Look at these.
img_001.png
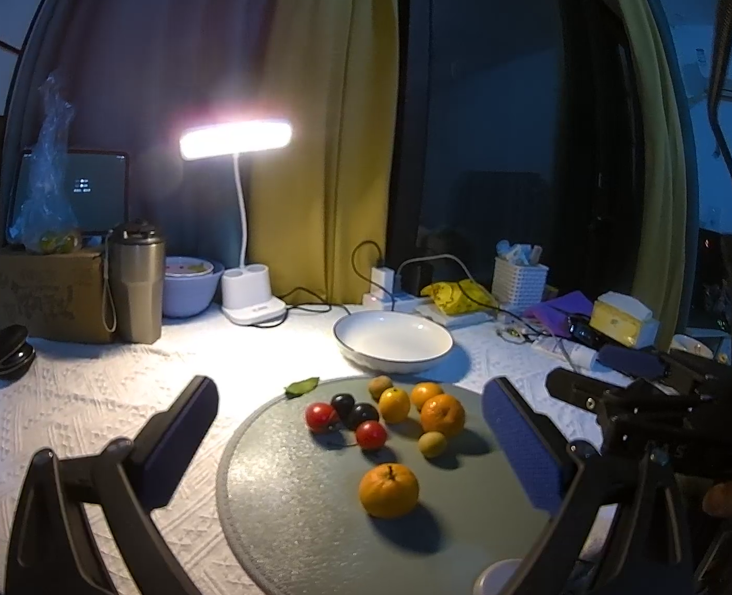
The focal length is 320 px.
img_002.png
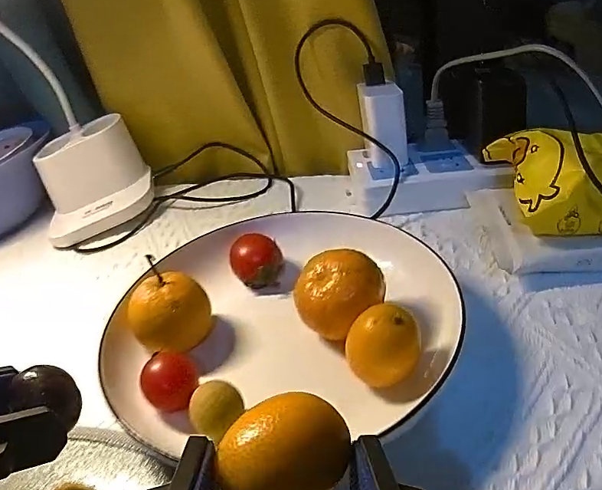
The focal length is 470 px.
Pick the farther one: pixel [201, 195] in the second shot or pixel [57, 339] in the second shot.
Pixel [201, 195] in the second shot is more distant.
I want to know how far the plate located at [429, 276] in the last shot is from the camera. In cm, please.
Depth: 23.6 centimeters.
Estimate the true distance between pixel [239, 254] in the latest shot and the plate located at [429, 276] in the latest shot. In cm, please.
Approximately 10.6 centimeters.
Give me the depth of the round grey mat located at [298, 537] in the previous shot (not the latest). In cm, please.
Estimated at 16.9 centimeters.
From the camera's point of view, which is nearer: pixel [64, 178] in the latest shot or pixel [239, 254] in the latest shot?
Looks like pixel [239, 254] in the latest shot.
